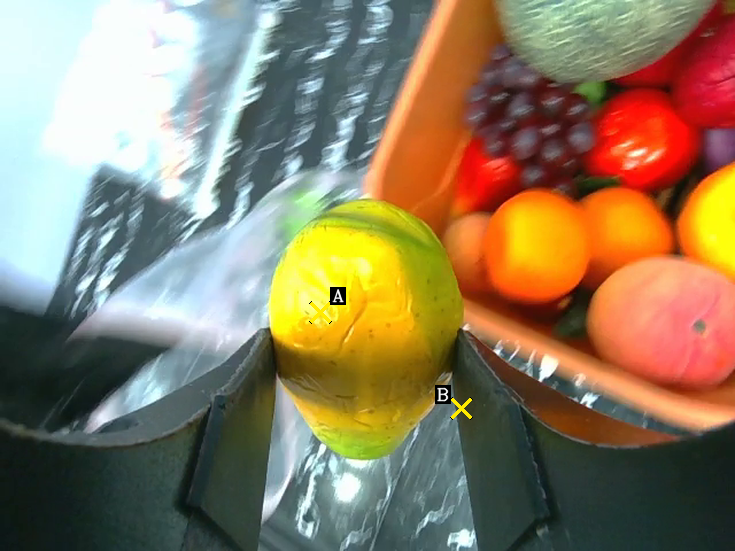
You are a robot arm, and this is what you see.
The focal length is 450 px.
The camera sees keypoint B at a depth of 0.126 metres.
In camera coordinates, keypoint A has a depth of 0.121 metres.
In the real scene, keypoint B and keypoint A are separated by 0.048 metres, point to point.
